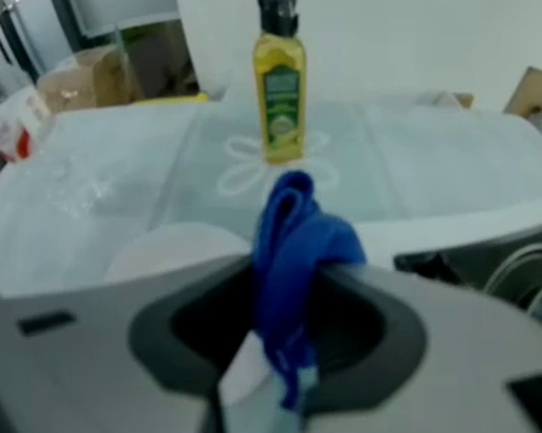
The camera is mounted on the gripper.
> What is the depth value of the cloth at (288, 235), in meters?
Roughly 0.102 m from the viewpoint.
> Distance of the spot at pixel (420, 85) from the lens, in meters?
Looks like 0.726 m.
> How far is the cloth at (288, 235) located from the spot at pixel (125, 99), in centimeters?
That's roughly 119.1 cm.
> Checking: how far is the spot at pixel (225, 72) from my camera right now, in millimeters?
769 mm.
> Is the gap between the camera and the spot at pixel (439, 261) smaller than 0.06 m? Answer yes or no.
No
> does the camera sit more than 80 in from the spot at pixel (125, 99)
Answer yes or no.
No
